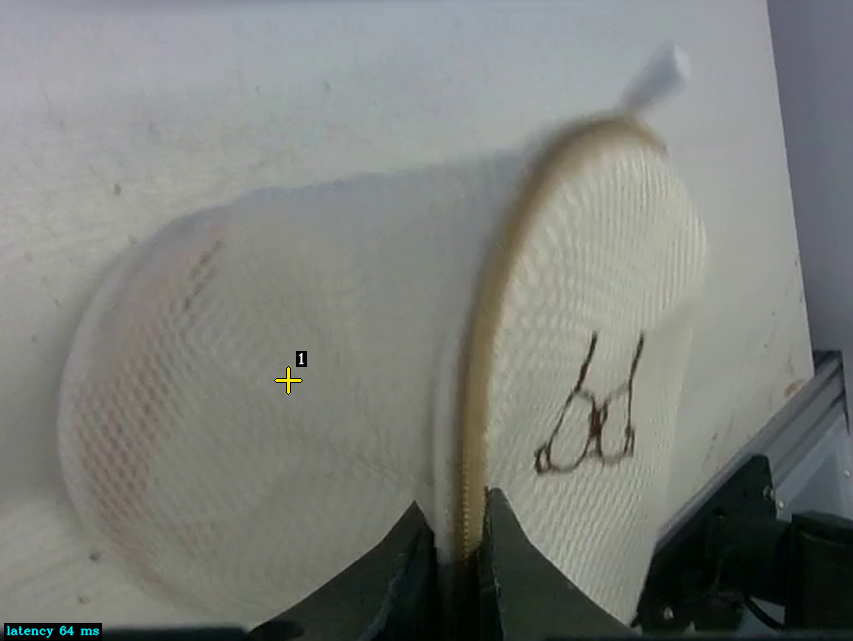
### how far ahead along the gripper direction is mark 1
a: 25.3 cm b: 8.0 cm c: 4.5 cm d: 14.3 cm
c

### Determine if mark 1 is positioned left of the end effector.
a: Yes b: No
a

